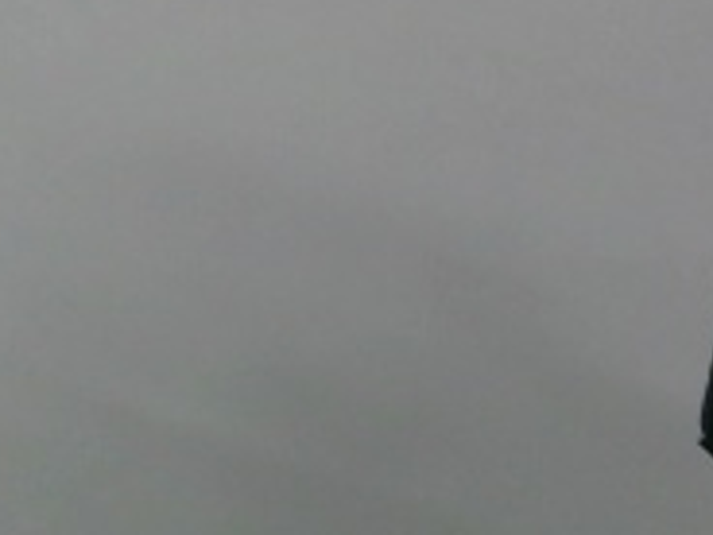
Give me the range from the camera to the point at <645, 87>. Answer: Somewhere near 24.4 cm.
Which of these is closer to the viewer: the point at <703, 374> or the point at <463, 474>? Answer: Going with the point at <463, 474>.
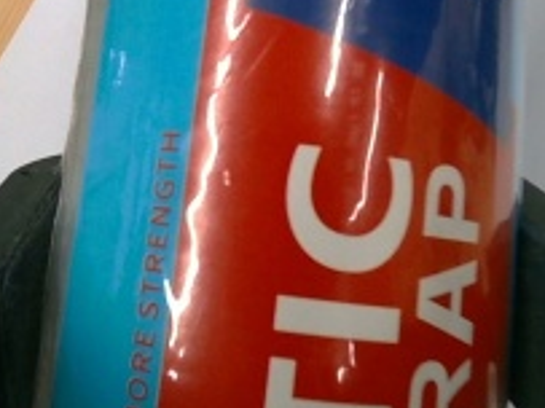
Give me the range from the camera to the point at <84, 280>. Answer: Somewhere near 6.7 cm.
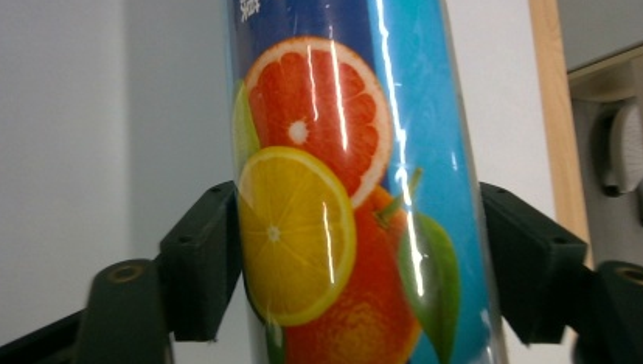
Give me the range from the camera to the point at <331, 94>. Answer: Somewhere near 6.9 cm.
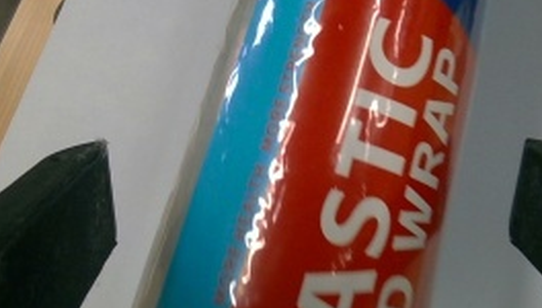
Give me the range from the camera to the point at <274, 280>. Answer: Somewhere near 8.8 cm.
